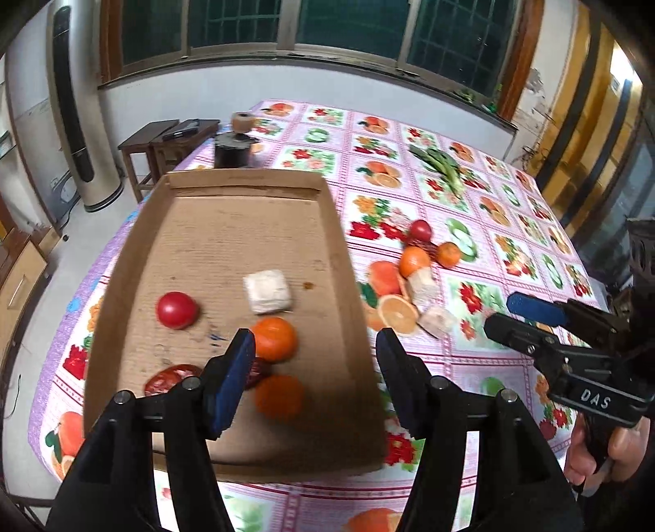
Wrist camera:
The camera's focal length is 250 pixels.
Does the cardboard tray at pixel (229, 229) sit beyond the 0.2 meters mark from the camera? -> Yes.
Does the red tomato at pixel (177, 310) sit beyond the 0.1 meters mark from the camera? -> Yes.
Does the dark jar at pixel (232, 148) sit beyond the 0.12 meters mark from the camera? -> Yes.
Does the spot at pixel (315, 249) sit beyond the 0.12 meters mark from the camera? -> Yes.
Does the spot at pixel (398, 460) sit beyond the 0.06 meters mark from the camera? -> Yes.
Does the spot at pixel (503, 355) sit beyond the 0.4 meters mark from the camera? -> No.
